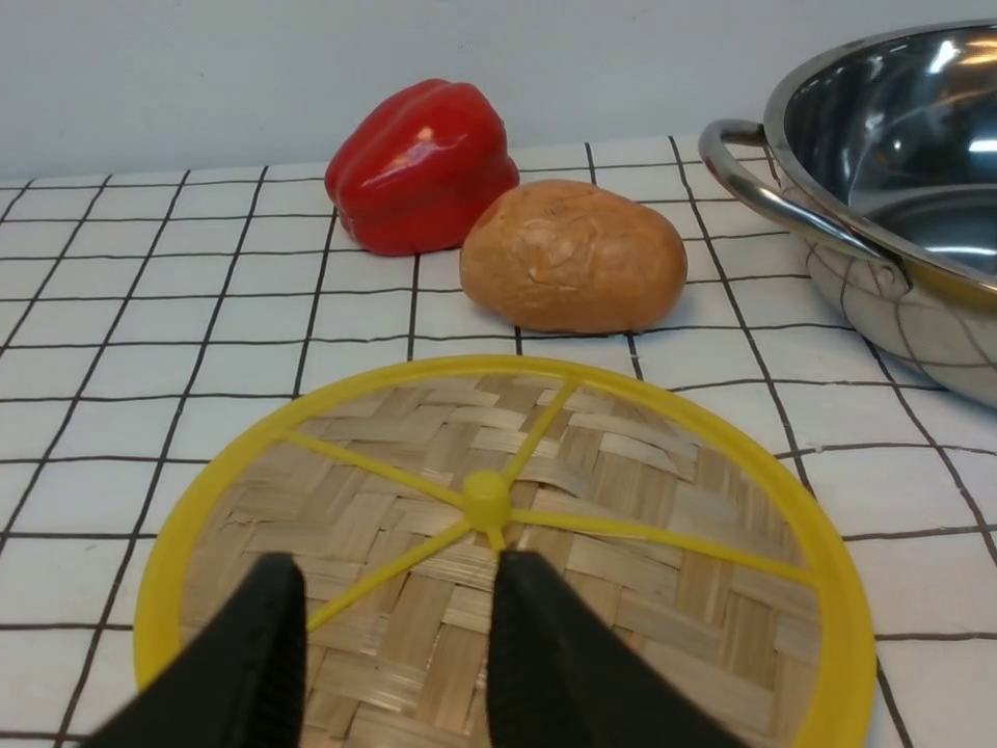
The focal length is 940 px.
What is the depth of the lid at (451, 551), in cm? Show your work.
Physical span: about 21.4 cm
Edges: (154, 551), (846, 552)
Span in pixels = sqrt((846 - 154)^2 + (552 - 551)^2) = 692 px
Depth = focal length * physical span / span in pixels = 940 * 21.4 / 692 = 29.1 cm
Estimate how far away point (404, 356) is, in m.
0.401
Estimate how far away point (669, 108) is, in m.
0.541
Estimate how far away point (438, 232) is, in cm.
45.7
